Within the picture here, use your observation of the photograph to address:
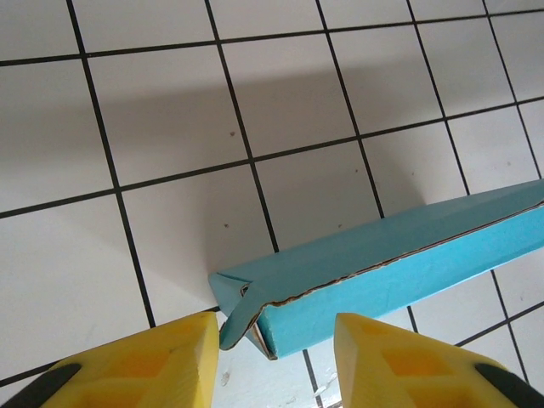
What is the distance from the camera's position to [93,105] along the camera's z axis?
9.30 inches

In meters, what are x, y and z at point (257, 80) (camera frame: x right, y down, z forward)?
(-0.011, -0.102, 0.274)

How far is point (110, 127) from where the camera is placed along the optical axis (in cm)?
23.8

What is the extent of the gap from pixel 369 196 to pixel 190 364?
0.248 m

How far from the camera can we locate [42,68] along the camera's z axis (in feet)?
0.754

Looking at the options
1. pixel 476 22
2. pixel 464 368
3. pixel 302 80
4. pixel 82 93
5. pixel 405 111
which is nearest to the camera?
pixel 464 368

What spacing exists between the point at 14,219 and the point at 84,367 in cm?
20.1

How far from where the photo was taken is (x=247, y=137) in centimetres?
26.5

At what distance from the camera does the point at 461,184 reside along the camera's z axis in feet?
1.047

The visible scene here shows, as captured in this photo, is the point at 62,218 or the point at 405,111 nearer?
the point at 62,218

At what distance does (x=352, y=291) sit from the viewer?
0.135 meters

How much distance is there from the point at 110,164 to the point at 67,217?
0.045 metres

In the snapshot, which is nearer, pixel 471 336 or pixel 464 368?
pixel 464 368

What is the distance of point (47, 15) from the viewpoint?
0.771ft

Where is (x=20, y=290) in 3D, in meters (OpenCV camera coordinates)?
(-0.158, 0.053, 0.210)

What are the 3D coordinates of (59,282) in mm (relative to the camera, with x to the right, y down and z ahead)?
(-137, 50, 217)

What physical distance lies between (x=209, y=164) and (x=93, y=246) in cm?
9.9

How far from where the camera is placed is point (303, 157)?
0.276 m

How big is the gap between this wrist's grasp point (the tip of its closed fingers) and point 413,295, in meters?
0.081

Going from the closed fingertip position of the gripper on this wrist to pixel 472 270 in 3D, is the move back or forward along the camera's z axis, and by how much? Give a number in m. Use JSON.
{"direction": "forward", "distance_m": 0.061}

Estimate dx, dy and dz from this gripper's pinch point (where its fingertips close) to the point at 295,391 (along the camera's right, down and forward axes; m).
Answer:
(0.017, 0.105, 0.156)

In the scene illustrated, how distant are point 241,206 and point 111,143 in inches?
4.06

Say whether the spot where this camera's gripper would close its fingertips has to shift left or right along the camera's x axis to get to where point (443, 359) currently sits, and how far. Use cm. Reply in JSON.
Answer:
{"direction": "right", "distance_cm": 3.2}

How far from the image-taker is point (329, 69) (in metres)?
0.294

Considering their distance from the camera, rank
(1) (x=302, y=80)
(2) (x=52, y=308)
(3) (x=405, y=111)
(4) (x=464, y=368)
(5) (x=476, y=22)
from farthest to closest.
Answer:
(5) (x=476, y=22) > (3) (x=405, y=111) > (1) (x=302, y=80) > (2) (x=52, y=308) > (4) (x=464, y=368)

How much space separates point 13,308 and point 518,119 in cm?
47.2
